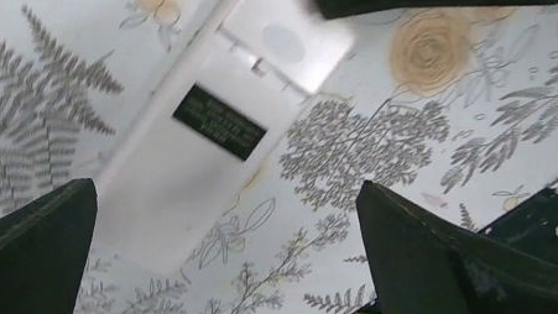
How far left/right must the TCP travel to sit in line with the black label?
left by 8 mm
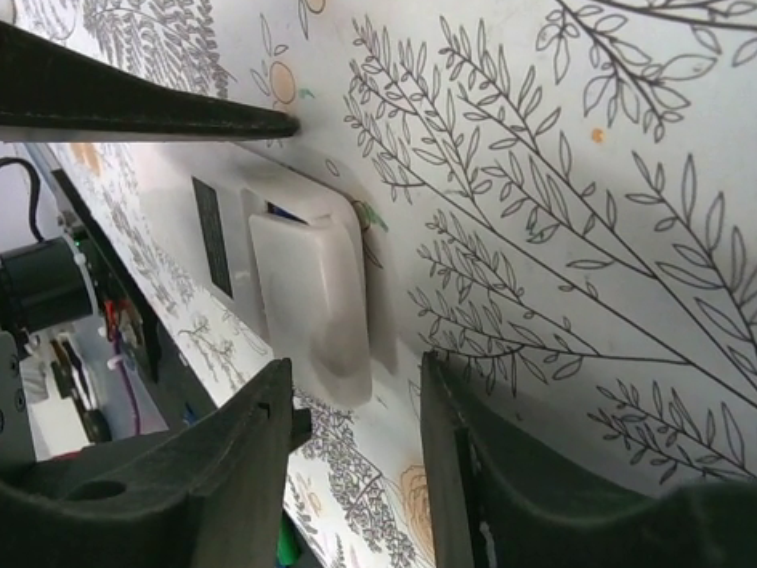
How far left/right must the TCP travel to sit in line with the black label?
left by 45 mm
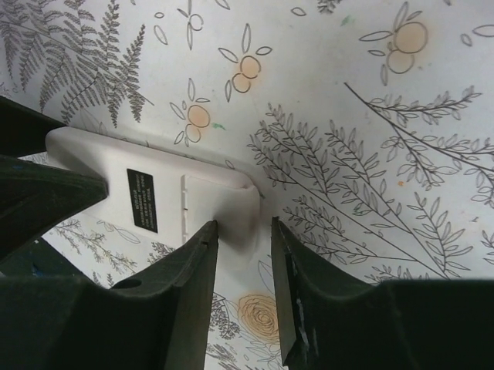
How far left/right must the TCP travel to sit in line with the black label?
left by 55 mm
